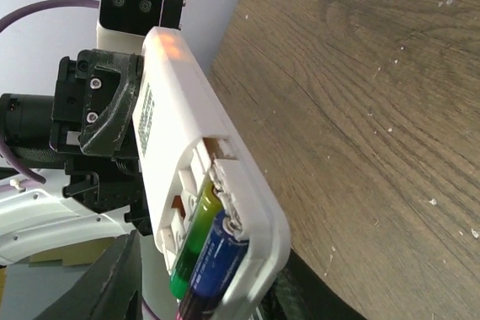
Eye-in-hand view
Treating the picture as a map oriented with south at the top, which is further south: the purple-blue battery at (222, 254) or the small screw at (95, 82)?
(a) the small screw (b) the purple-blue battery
a
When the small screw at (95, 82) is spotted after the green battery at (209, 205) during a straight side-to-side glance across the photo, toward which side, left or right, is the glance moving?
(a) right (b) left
b
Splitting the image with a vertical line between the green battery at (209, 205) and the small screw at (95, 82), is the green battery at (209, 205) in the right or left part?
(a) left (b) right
b
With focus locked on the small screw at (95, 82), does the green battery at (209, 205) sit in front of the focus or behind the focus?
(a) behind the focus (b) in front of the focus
b
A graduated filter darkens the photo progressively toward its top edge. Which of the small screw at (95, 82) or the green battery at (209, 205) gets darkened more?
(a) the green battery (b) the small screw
b
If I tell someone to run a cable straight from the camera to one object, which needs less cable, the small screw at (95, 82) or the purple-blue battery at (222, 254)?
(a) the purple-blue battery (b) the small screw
a
